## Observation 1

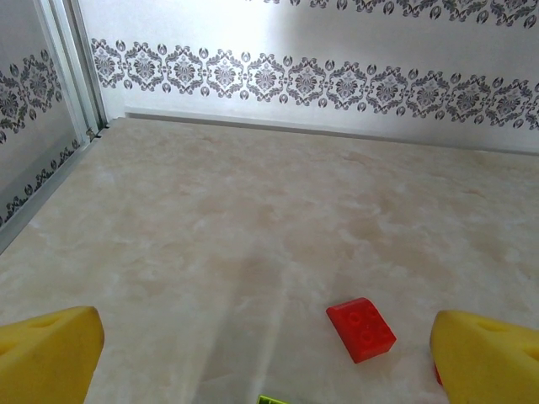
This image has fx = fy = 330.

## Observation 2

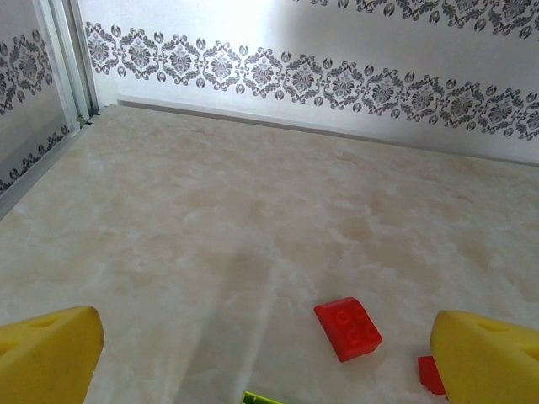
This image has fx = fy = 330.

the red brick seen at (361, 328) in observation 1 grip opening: 3.5 cm
